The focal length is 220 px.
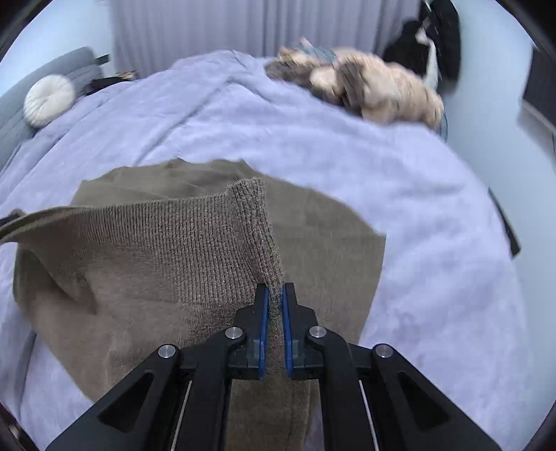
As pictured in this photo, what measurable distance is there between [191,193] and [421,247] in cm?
30.7

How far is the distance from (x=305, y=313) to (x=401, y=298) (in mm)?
171

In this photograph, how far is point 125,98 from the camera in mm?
611

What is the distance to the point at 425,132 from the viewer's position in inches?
18.07

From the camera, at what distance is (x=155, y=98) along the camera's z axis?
1.824ft

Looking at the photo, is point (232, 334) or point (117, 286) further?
point (117, 286)

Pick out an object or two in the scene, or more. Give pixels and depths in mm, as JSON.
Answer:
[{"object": "sweater", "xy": [173, 249], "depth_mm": 127}]

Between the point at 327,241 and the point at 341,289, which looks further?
the point at 327,241

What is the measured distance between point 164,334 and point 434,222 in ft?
1.103

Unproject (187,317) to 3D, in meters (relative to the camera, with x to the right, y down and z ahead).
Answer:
(-0.061, 0.061, 0.127)

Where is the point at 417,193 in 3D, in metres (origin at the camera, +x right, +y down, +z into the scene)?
(0.211, -0.051, 0.277)

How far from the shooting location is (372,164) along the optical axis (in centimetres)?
30.6

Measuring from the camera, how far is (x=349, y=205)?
0.882 feet

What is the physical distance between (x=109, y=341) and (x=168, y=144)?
351 mm

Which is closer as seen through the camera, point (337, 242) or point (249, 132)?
point (337, 242)

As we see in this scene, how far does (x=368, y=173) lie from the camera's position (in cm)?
29.8

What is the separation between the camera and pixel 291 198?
0.267 meters

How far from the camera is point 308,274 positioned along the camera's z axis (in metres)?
0.210
